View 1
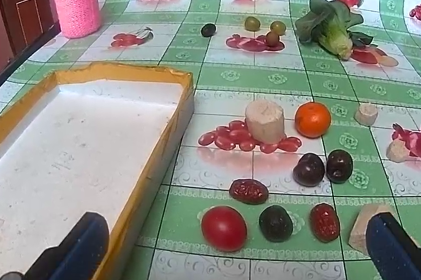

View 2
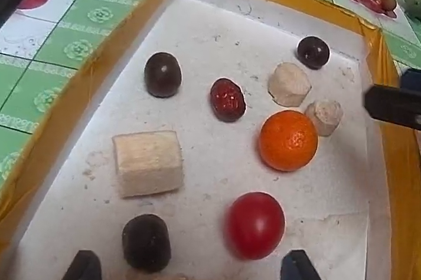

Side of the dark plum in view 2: left.
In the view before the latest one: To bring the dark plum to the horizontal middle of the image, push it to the left.
